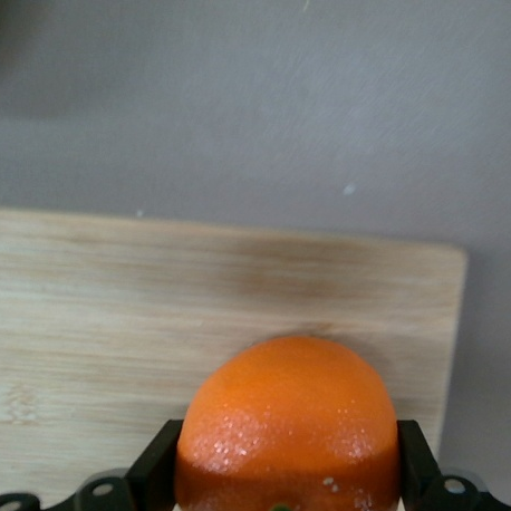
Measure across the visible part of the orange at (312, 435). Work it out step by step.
Actual size: about 6.8 cm
Edge pixels: (181, 435), (396, 435)
Apparent size = 396 - 181 = 215 px
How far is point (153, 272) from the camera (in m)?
0.17
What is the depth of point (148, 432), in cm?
18.5
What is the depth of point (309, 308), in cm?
17.5
